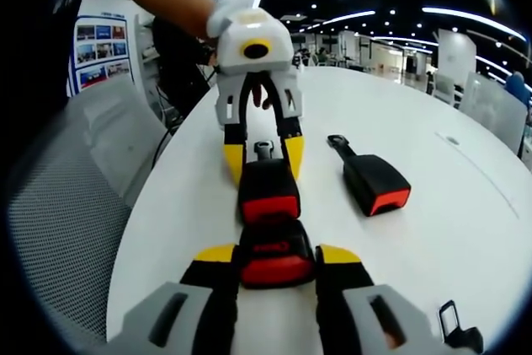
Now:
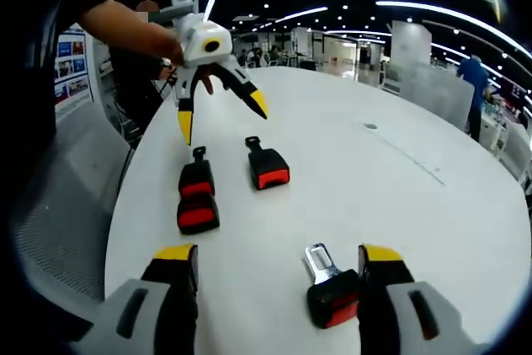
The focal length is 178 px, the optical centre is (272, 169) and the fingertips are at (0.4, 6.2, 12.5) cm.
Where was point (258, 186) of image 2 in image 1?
[367, 210]
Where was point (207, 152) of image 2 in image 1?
[274, 148]
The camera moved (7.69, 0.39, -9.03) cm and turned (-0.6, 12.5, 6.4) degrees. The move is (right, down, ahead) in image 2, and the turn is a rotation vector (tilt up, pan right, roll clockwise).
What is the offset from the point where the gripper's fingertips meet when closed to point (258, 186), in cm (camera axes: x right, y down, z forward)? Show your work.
Same point in image 1: (367, 210)
Lens distortion: too large to triangulate
Estimated depth ≈ 24.6 cm
Right of the camera = (x − centre x) × depth / focal length = (258 − 272) × 24.6 / 178 = -1.9 cm
Down from the camera = (y − centre y) × depth / focal length = (186 − 169) × 24.6 / 178 = 2.3 cm
From the fingertips = (right, down, depth) − fingertips = (-1.9, 2.3, 24.6) − (0.4, 6.2, 12.5) = (-2.3, -3.9, 12.1) cm
Between the fingers? no
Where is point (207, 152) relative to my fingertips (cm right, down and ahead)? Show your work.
Same point in image 1: (274, 148)
Lens distortion: too large to triangulate
Estimated depth ≈ 33.9 cm
Right of the camera ≈ -12.9 cm
Down from the camera ≈ -3.4 cm
From the fingertips = (right, down, depth) − fingertips = (-12.9, -3.4, 33.9) − (0.4, 6.2, 12.5) = (-13.3, -9.6, 21.4) cm
Between the fingers? no
